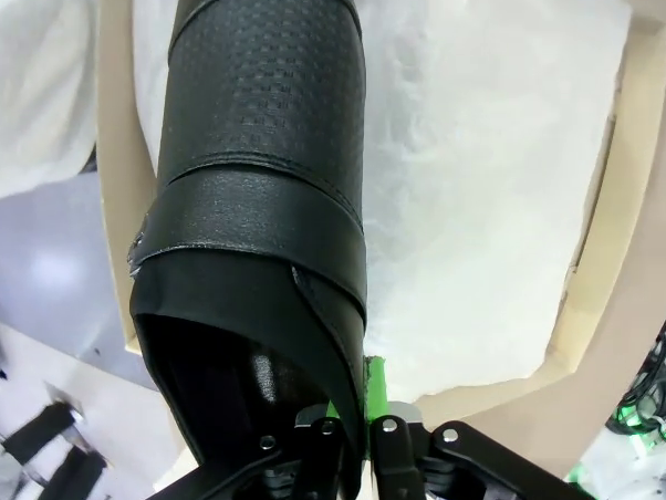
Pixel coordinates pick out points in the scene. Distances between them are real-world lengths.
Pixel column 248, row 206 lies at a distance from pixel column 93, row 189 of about 1763 mm.
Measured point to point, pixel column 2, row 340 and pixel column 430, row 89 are 3200 mm apart.
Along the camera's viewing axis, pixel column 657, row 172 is 280 mm out.
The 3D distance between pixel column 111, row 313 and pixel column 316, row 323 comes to 2044 mm.
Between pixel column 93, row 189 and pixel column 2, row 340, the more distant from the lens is pixel column 2, row 340.
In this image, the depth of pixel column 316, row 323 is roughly 92 mm.
